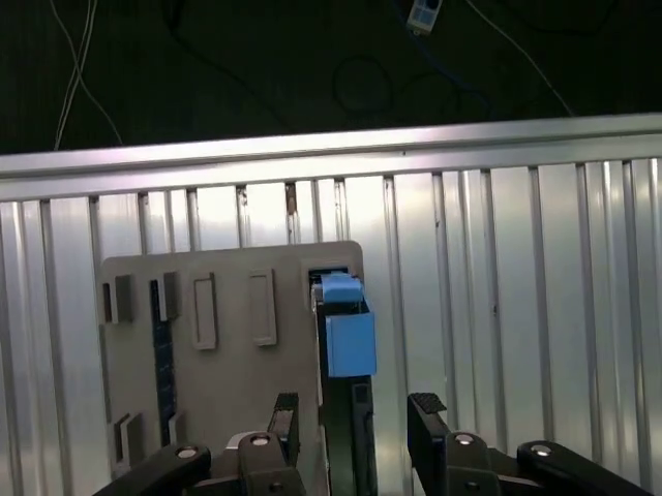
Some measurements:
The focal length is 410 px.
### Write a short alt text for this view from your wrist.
Robot gripper over a grey fixture holding a part with a light-blue piece, on a grooved metal table.

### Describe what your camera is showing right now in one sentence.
A black two-fingered gripper is above a grey plate with raised tabs and a light-blue part at its right side, all on a ridged silver metal surface, with cables on the dark area beyond.

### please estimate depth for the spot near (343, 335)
0.173 meters, roughly.

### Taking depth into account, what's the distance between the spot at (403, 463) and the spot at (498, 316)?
Just about 0.143 meters.

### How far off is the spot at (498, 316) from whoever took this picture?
Its depth is about 0.337 meters.

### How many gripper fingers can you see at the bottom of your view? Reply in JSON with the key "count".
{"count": 2}

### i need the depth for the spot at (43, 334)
Its depth is about 0.330 meters.

